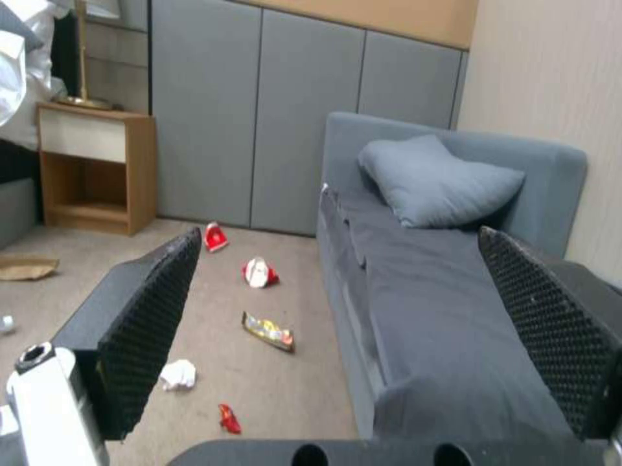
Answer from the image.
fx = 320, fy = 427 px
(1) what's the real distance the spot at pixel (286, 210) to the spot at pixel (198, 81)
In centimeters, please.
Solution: 74.5 centimeters
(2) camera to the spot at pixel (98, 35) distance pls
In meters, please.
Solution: 1.632 meters
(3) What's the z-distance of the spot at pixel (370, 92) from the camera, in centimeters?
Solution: 187.0 centimeters
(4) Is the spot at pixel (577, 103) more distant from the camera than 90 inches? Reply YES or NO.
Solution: NO
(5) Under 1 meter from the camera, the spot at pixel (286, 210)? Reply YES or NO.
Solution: NO
